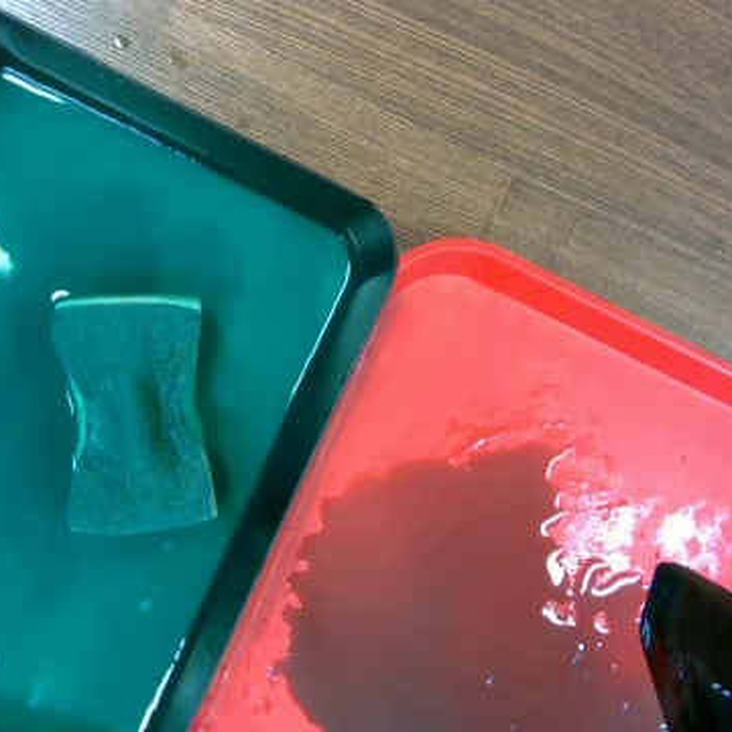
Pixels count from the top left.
Say the move that gets the fingers lined up with the dark green tray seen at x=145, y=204. A rough figure will do.
7 centimeters left, 1 centimeter up

how far is the hand from the green sponge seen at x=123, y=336 at the finger tips
A rough figure will do.
18 centimeters

how far ahead along the gripper direction is the dark green tray
A rough figure will do.
20 centimeters

